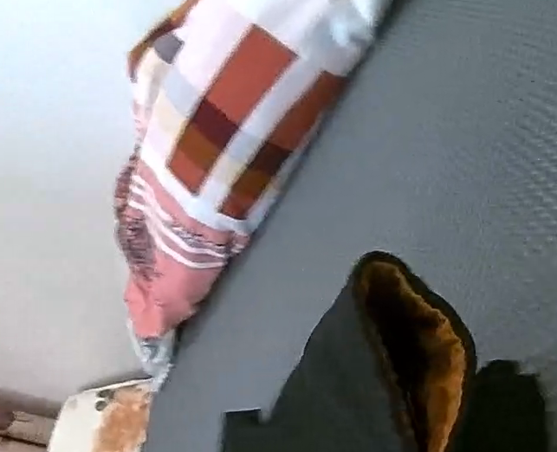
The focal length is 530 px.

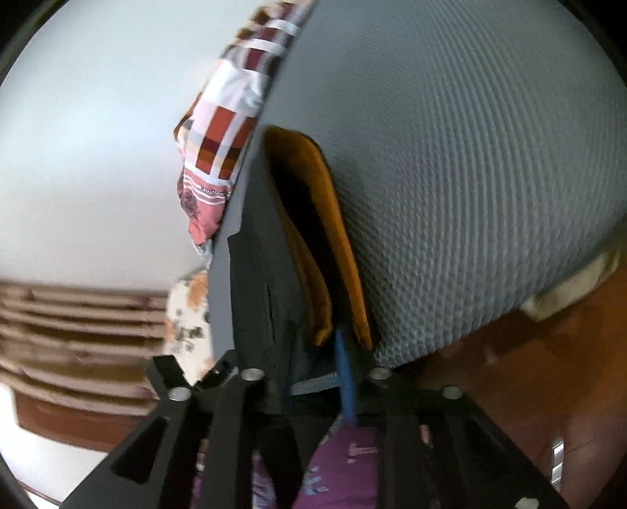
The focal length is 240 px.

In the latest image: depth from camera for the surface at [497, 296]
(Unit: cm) 8.2 cm.
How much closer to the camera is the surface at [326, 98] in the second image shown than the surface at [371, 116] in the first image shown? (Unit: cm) 15.0 cm.
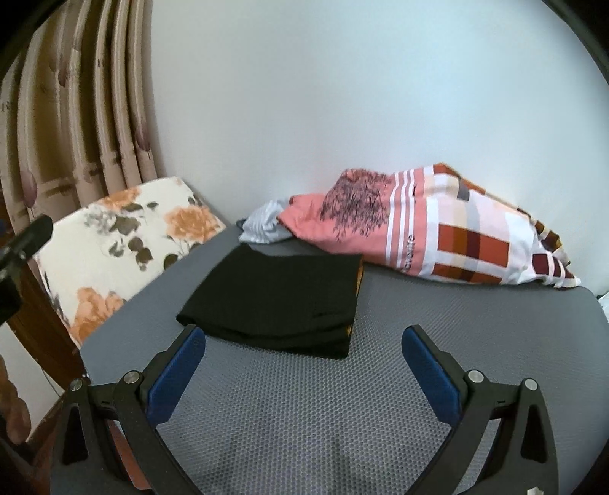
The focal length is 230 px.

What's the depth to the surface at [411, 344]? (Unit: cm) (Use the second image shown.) 12.2 cm.
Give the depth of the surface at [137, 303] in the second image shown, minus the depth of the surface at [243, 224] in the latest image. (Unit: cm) 46.9 cm.
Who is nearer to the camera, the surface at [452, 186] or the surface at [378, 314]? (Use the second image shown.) The surface at [452, 186].
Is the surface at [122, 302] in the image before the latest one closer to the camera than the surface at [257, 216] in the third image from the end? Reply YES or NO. NO.
